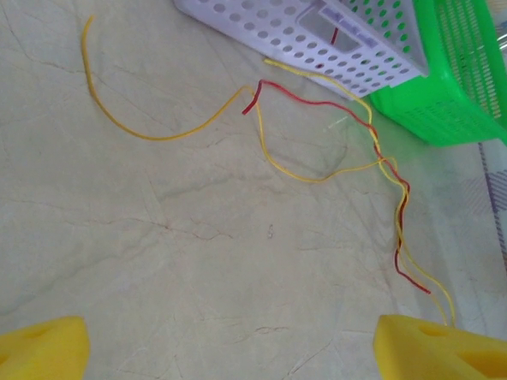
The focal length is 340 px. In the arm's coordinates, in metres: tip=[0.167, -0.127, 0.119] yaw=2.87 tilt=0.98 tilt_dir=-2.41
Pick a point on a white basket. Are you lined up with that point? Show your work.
White basket: pixel (363, 43)
Going straight down, the gripper lands at: (100, 327)
Offset right in the picture ≈ 0.163 m
Offset up in the picture ≈ 0.218 m
Picture right, in the arm's axes = (cos(yaw), sin(yaw)) = (cos(2.87), sin(2.87)) = (-0.963, 0.268)
Picture up, in the arm's axes = (-sin(yaw), cos(yaw)) = (-0.268, -0.963)
Move = offset right × picture right + offset up × picture up = 0.163 × (-0.963, 0.268) + 0.218 × (-0.268, -0.963) = (-0.215, -0.166) m
Target = tip + move = (0.167, -0.127) + (-0.215, -0.166) = (-0.048, -0.293) m
Distance to move = √((-0.215)² + (-0.166)²) = 0.272 m
Lined up (within 0.02 m)? 0.272 ≥ 0.02, so no
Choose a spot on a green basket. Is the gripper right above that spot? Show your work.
Green basket: pixel (454, 106)
Going straight down, the gripper lands at: (100, 327)
Offset right in the picture ≈ 0.321 m
Offset up in the picture ≈ 0.217 m
Picture right, in the arm's axes = (cos(yaw), sin(yaw)) = (cos(2.87), sin(2.87)) = (-0.963, 0.268)
Picture up, in the arm's axes = (-sin(yaw), cos(yaw)) = (-0.268, -0.963)
Move = offset right × picture right + offset up × picture up = 0.321 × (-0.963, 0.268) + 0.217 × (-0.268, -0.963) = (-0.367, -0.123) m
Target = tip + move = (0.167, -0.127) + (-0.367, -0.123) = (-0.200, -0.250) m
Distance to move = √((-0.367)² + (-0.123)²) = 0.387 m
Lined up (within 0.02 m)? 0.387 ≥ 0.02, so no
